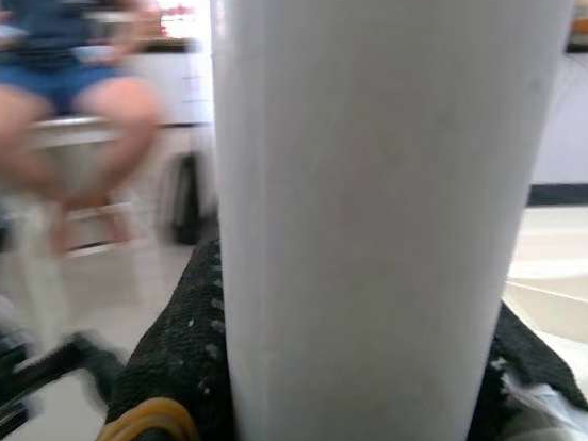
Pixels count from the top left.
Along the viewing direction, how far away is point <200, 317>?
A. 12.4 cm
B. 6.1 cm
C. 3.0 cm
B.
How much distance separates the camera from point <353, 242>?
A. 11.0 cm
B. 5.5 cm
B.
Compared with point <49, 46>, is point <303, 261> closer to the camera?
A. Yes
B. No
A.
